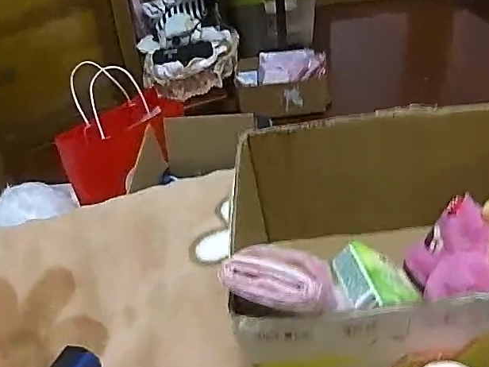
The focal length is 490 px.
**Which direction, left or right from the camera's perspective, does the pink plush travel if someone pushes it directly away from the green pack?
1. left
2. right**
2

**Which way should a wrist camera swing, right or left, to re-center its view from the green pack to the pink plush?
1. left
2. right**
2

